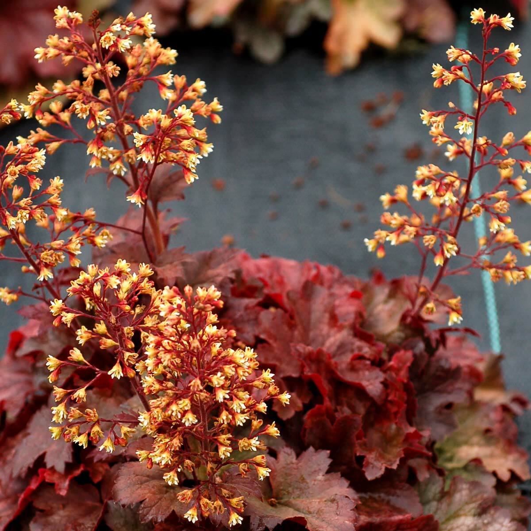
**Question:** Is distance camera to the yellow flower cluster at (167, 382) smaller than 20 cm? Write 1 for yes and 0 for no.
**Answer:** 0

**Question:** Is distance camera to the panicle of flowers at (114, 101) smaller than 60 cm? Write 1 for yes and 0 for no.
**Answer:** 1

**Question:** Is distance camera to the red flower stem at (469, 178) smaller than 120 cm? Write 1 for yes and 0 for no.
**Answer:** 1

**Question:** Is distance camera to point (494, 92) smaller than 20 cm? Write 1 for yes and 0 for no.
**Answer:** 0

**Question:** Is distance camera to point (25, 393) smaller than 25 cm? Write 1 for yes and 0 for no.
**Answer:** 0

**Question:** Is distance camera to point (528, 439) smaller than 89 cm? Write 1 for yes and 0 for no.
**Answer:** 1

